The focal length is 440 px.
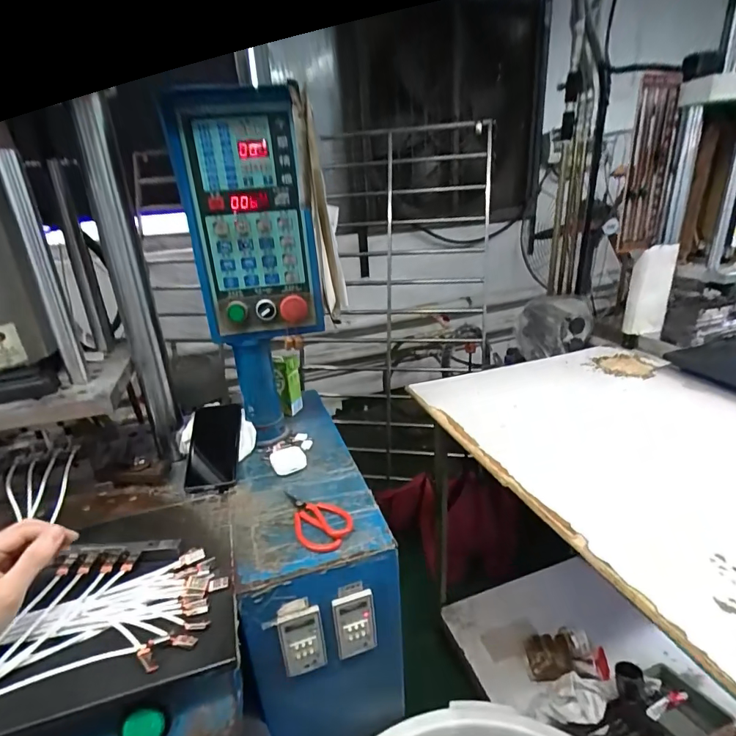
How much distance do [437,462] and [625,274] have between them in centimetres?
95.1

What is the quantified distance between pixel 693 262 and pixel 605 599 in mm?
916

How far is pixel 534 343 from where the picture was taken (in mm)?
1296

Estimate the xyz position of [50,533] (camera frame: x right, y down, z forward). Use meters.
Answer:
(-0.312, 0.163, 0.436)

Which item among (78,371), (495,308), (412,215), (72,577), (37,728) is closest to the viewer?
(37,728)

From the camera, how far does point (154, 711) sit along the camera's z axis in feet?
1.35

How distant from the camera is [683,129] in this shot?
956mm

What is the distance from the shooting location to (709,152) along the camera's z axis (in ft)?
3.34

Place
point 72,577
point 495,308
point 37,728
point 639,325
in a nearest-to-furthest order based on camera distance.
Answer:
1. point 37,728
2. point 72,577
3. point 639,325
4. point 495,308

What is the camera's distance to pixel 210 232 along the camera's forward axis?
0.63 meters

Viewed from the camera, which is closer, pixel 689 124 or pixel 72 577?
pixel 72 577

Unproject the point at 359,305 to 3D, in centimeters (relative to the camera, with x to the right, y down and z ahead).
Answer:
(-3.9, -29.1, 205.7)

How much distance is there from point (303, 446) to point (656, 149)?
0.94m

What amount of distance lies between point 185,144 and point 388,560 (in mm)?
606

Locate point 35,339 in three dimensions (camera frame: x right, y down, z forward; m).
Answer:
(-0.441, -0.037, 0.588)

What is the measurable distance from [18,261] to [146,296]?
0.15m

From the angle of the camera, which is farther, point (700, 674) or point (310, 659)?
point (700, 674)

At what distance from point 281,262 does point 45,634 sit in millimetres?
509

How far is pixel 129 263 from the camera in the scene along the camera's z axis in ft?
2.05

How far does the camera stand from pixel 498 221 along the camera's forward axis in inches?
103.38

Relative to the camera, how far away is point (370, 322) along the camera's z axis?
2.40 meters

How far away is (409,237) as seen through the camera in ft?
9.13

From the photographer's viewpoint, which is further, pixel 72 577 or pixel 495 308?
pixel 495 308
